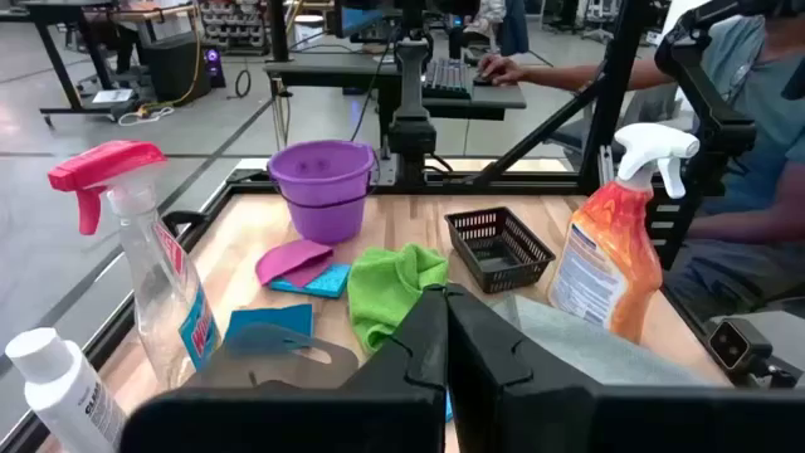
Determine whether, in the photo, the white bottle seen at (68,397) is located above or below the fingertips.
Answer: Below
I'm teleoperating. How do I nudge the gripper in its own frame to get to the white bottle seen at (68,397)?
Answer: Left 24 cm, then down 15 cm, then forward 12 cm
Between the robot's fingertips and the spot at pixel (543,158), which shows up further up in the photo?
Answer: The spot at pixel (543,158)
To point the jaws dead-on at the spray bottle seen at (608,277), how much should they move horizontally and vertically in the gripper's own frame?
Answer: Right 21 cm, then down 15 cm
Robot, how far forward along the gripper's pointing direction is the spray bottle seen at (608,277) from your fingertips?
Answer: 31 cm
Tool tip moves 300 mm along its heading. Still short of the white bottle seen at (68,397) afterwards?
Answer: No
